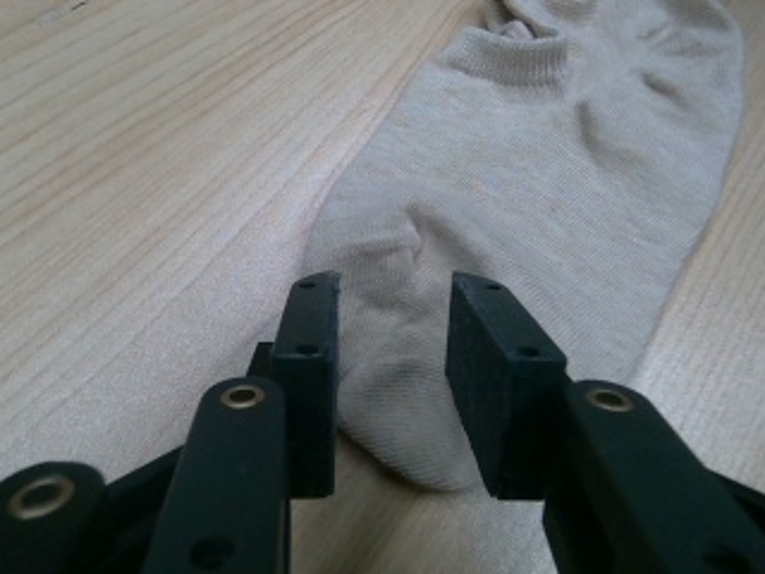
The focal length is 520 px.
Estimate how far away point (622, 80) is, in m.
0.148
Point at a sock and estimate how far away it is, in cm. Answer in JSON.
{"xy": [531, 178], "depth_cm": 13.7}
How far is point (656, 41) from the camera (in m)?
0.157
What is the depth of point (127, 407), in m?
0.108
